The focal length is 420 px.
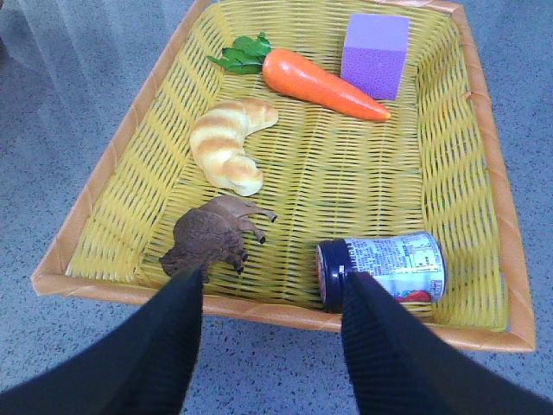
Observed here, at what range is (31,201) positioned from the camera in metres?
0.38

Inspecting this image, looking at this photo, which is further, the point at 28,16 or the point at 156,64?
the point at 28,16

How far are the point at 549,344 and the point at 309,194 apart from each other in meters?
0.21

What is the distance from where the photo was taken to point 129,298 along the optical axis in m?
0.24

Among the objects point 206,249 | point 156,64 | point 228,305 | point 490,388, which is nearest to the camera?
point 490,388

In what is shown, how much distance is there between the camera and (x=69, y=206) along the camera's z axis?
37.7cm

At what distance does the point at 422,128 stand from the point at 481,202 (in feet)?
0.43

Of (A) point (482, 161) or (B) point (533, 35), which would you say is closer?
(A) point (482, 161)

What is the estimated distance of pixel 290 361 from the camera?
0.981 ft

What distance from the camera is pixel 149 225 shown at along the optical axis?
13.36 inches

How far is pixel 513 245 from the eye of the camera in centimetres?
26.9

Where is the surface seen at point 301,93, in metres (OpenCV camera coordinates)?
(0.029, -0.107, 0.439)

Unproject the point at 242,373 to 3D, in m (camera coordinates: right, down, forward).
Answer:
(-0.022, 0.121, 0.294)

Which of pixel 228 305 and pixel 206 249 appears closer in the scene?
pixel 228 305

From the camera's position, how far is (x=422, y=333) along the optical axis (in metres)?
0.08

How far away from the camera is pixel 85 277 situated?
0.26 meters

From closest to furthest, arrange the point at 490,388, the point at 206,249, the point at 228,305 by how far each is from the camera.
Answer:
the point at 490,388
the point at 228,305
the point at 206,249

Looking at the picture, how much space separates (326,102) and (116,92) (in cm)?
23.0

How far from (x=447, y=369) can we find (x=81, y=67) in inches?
20.54

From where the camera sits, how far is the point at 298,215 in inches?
14.16

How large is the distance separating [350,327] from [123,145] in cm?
27.6

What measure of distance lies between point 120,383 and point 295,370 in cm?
25.3

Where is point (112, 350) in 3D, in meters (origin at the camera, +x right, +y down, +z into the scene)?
(-0.028, 0.027, 0.074)
